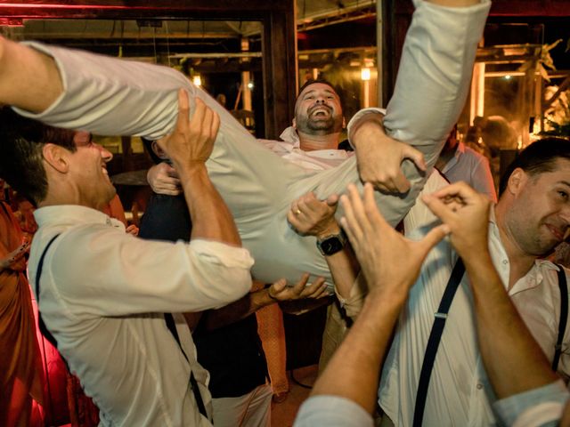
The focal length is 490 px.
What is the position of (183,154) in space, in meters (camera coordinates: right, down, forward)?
(-0.25, -0.15, 1.22)

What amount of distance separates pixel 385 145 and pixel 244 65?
126 inches

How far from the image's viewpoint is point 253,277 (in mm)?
1861

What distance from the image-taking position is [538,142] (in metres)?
1.73

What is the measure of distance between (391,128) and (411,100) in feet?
0.44

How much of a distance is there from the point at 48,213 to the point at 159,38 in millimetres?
2884

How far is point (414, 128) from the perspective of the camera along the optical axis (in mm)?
1075

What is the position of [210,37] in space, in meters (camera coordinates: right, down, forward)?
(-0.61, -1.44, 4.01)

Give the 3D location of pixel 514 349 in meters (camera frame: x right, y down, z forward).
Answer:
(0.52, 0.31, 1.11)

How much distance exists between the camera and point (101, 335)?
1312 millimetres

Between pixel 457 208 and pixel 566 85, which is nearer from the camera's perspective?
pixel 457 208

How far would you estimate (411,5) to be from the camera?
4094mm

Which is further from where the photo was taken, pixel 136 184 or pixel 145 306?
pixel 136 184

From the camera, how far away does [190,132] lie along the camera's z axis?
3.93 ft

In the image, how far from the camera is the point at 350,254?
1.66 m

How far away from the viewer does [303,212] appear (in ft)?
4.85

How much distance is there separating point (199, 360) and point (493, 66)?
4.63 meters

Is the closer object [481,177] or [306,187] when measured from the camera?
[306,187]

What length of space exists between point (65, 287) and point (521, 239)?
4.46 ft

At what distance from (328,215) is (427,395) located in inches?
23.9

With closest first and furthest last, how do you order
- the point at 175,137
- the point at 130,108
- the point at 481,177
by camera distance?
1. the point at 130,108
2. the point at 175,137
3. the point at 481,177

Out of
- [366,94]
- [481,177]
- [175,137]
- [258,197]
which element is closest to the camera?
[175,137]

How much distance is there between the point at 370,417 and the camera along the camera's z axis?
92 centimetres
